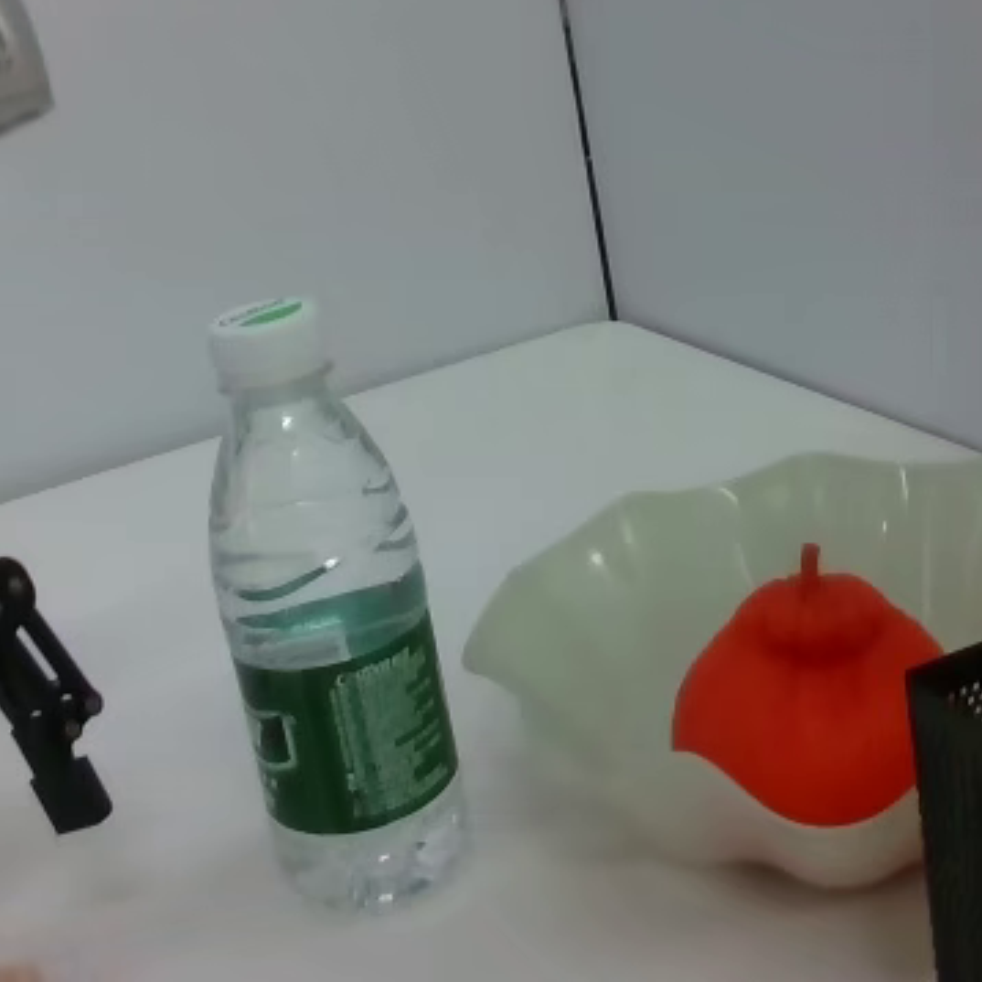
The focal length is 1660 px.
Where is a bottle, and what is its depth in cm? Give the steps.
Location: (327, 613)
Endpoints: (259, 305), (388, 903)
Apparent size = √((388 - 259)² + (903 - 305)²) = 612 px
Actual size ≈ 18.0 cm
Depth = focal length · actual size / apparent size = 1660 · 18.0 / 612 = 48.8 cm
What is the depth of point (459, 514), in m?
0.763
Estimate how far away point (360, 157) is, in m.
0.935
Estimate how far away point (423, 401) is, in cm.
92.7
